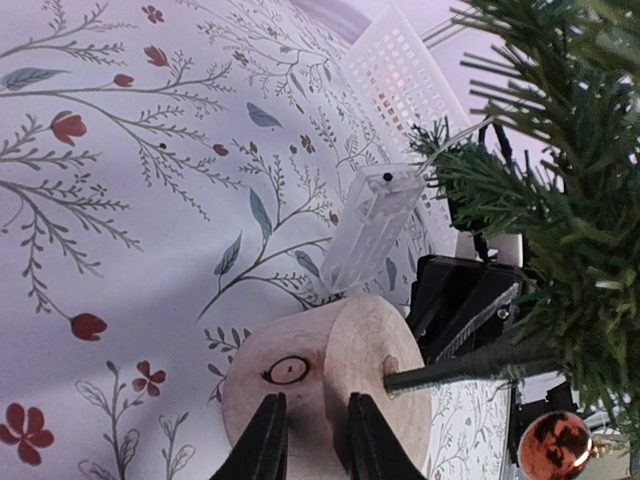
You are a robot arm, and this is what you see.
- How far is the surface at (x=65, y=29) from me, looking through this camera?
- ~0.107 m
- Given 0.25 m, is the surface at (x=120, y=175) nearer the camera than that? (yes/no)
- yes
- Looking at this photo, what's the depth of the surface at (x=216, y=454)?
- ~0.103 m
